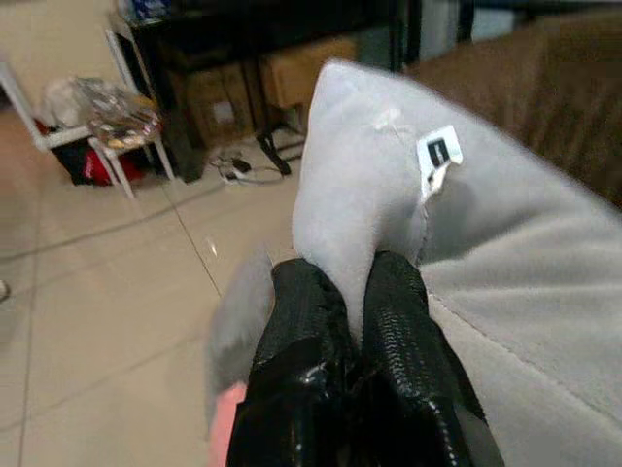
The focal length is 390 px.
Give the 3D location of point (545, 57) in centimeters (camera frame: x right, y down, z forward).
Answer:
(36.4, -27.0, 60.6)

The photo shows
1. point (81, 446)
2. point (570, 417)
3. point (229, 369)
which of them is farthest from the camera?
point (81, 446)

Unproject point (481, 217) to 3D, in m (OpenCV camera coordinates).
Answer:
(0.048, -0.004, 0.110)

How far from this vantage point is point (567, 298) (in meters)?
0.094

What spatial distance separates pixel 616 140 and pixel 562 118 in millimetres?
79

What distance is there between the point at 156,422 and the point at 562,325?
1.007 meters

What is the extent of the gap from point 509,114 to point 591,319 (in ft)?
2.104

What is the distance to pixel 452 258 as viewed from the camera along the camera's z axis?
10.9 centimetres

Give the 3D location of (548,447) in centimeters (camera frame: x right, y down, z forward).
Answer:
(4.5, 4.1, 7.5)

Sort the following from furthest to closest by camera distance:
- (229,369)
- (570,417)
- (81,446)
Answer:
(81,446), (229,369), (570,417)

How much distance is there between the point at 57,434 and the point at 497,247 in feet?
3.716

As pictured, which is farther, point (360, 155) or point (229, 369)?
point (229, 369)

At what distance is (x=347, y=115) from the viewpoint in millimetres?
125

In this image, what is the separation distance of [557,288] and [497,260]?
0.016 meters

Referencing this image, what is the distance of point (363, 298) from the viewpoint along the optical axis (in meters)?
0.074

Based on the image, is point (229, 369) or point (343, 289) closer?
point (343, 289)

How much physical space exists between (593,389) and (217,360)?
2.032ft

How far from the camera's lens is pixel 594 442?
2.92 inches

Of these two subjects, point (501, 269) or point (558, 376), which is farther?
point (501, 269)

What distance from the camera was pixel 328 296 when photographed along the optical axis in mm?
71

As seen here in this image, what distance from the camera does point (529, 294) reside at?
97mm

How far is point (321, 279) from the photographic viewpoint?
0.073 metres

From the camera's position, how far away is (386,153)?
108 millimetres
